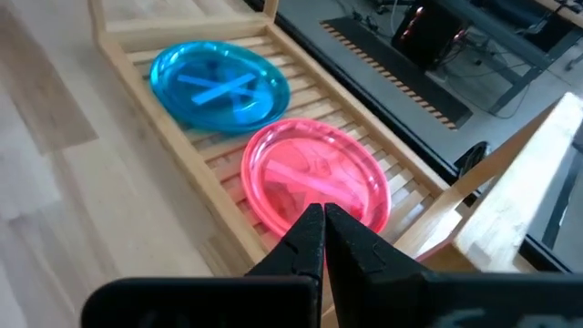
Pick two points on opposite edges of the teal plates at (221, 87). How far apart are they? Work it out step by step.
True size ≈ 15.9 cm
Edges: (149, 75), (289, 99)
Apparent size = √((289 − 149)² + (99 − 75)²) = 142 px
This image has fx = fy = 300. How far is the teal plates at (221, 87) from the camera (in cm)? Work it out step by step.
Distance from the camera = focal length × true size / apparent size = 300 × 15.9 / 142 = 33.6 cm
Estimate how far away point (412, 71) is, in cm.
264.5
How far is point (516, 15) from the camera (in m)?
2.574
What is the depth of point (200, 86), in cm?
34.9
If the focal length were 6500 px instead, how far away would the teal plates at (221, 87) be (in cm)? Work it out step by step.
Distance from the camera = focal length × true size / apparent size = 6500 × 15.9 / 142 = 727.8 cm
